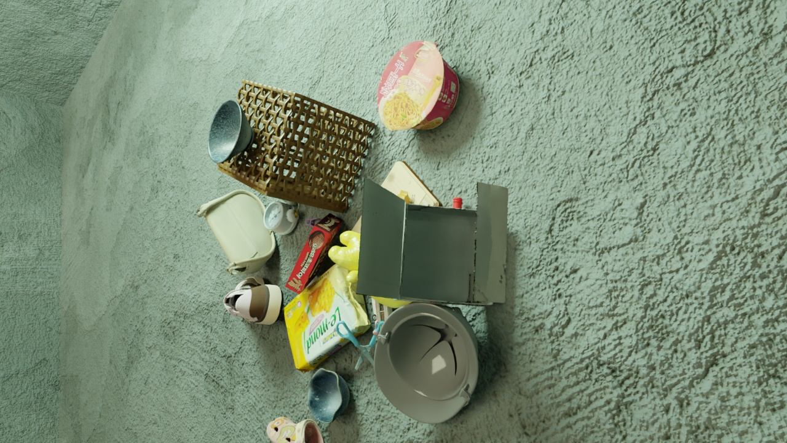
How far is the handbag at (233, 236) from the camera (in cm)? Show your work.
Endpoints: (218, 197), (258, 271)
Actual span ~ 21.7 cm
Span in the image = sqrt((258 - 218)**2 + (271 - 197)**2) = 84 px
Focal length ~ 560 px
Distance from the camera = focal length * actual span / span in the image = 560 * 21.7 / 84 = 144.7 cm
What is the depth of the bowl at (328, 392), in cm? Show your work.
Endpoints: (326, 369), (326, 423)
Actual span ~ 11.3 cm
Span in the image = 423 - 369 = 54 px
Distance from the camera = focal length * actual span / span in the image = 560 * 11.3 / 54 = 117.2 cm
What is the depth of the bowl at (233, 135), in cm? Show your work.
Endpoints: (229, 100), (229, 159)
Actual span ~ 12.6 cm
Span in the image = 159 - 100 = 59 px
Distance from the camera = focal length * actual span / span in the image = 560 * 12.6 / 59 = 119.6 cm
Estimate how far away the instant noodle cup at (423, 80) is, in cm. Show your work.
Endpoints: (418, 41), (418, 129)
Actual span ~ 17.5 cm
Span in the image = 129 - 41 = 88 px
Distance from the camera = focal length * actual span / span in the image = 560 * 17.5 / 88 = 111.4 cm
